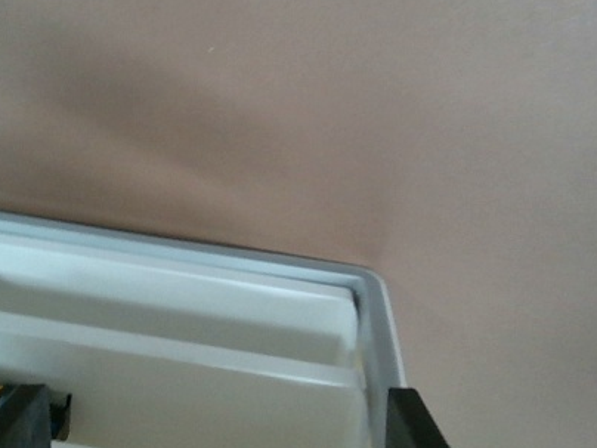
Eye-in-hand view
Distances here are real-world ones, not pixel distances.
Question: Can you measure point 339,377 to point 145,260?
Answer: 13.0 cm

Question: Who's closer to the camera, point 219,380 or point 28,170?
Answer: point 219,380

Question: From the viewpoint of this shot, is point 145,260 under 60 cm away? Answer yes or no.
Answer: yes

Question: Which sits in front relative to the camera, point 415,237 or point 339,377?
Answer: point 339,377

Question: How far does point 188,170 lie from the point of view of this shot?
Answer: 31.8 cm

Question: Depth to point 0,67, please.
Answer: 29.2 cm

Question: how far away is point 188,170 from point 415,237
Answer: 13.4 cm

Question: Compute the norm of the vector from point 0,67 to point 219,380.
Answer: 20.1 cm

